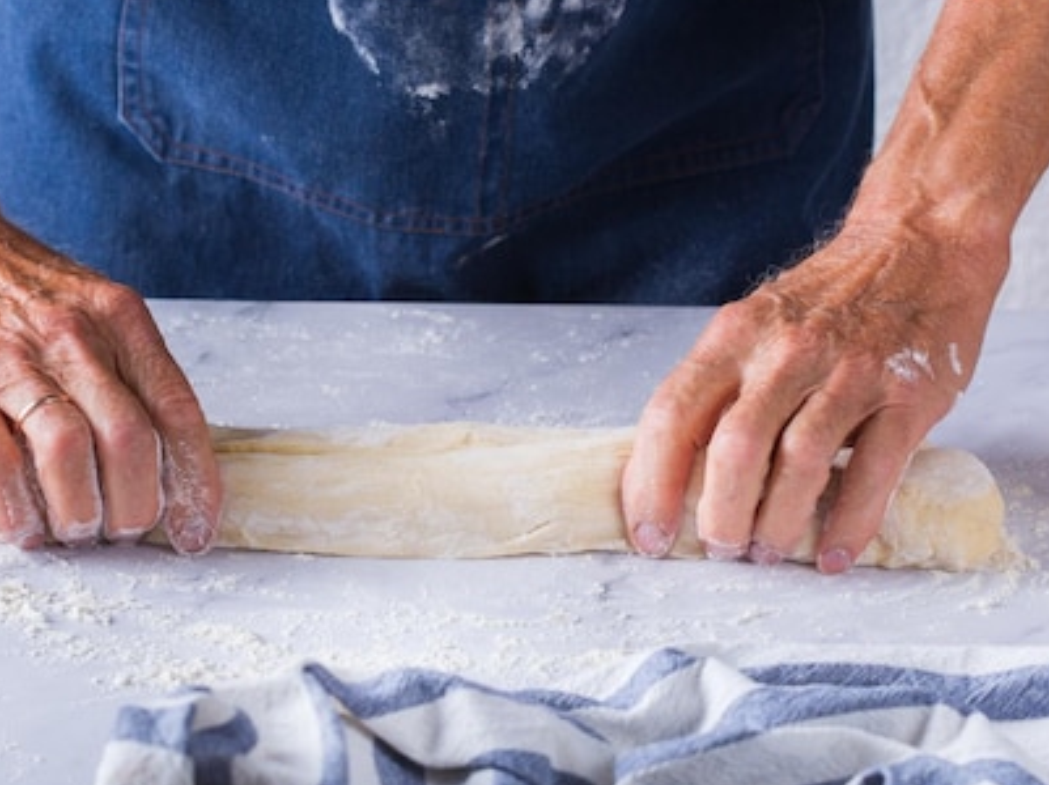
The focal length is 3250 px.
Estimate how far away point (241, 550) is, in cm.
125.0
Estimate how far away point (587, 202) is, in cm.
148.8
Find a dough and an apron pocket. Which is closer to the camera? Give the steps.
Dough: pixel (503, 495), depth ≈ 124.5 cm
Apron pocket: pixel (459, 45), depth ≈ 141.3 cm
Compare the depths: 124.5 < 141.3
Closer to the camera: dough
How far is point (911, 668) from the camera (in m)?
1.135
